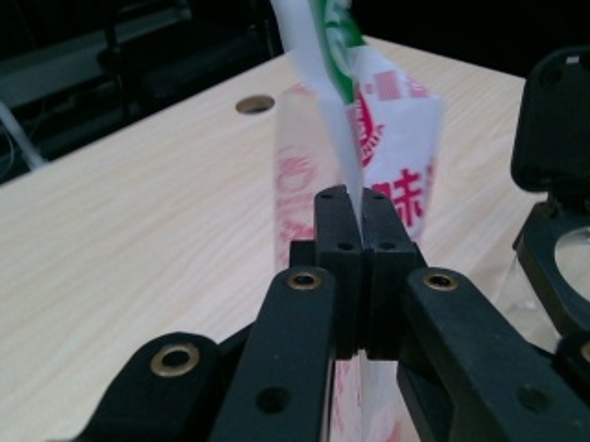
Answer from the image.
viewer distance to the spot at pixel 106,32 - 996 millimetres.
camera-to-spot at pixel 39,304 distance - 314 millimetres.
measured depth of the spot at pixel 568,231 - 200 millimetres.
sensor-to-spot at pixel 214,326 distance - 280 millimetres.
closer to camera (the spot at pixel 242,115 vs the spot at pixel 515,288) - The spot at pixel 515,288.
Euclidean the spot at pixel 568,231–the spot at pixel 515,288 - 80 millimetres.
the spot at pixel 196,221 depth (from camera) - 359 millimetres.
